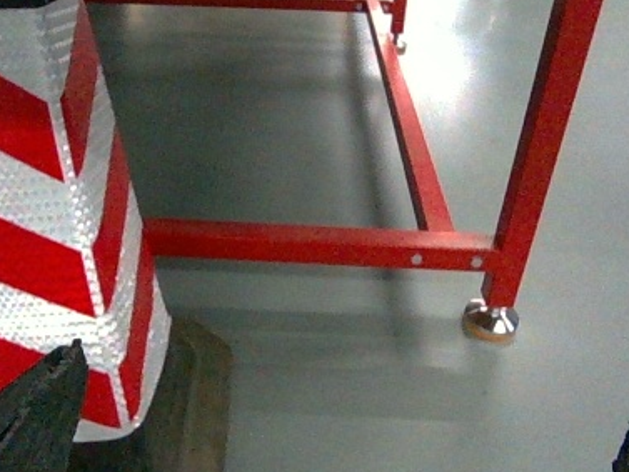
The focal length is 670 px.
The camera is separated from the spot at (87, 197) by 0.56 metres.
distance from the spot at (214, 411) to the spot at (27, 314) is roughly 0.29 metres
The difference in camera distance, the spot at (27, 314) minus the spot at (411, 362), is -0.34 metres.
